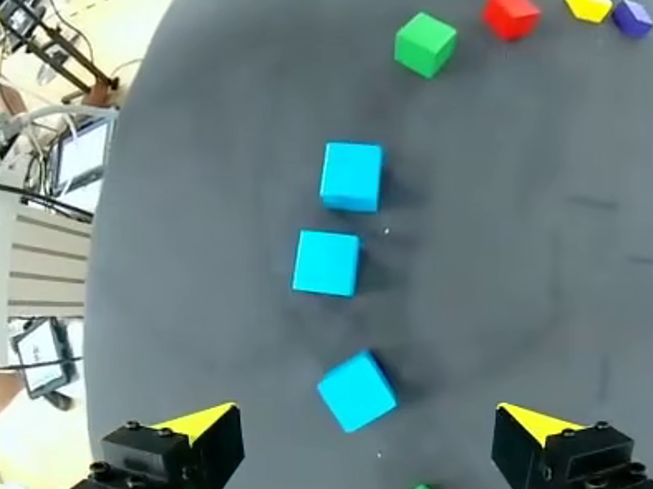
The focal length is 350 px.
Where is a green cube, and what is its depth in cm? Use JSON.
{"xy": [426, 40], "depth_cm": 18.0}
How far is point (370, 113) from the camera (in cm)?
20.6
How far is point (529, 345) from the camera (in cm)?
20.0
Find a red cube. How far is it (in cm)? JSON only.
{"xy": [511, 15], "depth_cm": 18.5}
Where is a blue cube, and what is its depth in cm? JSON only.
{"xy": [357, 393], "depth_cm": 16.6}
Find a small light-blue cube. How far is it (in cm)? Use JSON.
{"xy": [327, 256], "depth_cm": 17.0}
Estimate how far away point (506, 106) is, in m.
0.208
